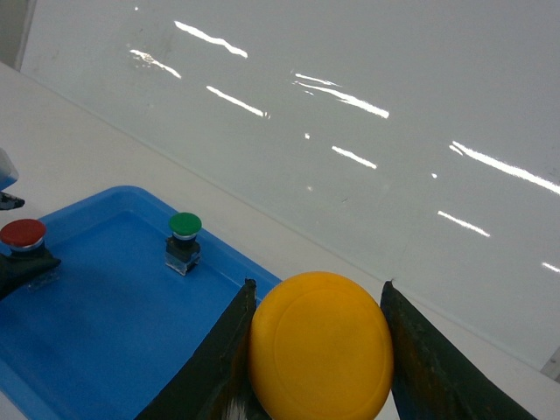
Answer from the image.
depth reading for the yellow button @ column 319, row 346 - 8.0 cm.
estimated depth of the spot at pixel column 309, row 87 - 55.7 cm.
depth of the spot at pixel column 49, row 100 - 71.2 cm.
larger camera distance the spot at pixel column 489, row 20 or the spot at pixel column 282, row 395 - The spot at pixel column 489, row 20.
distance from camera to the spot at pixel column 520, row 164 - 47.3 cm.
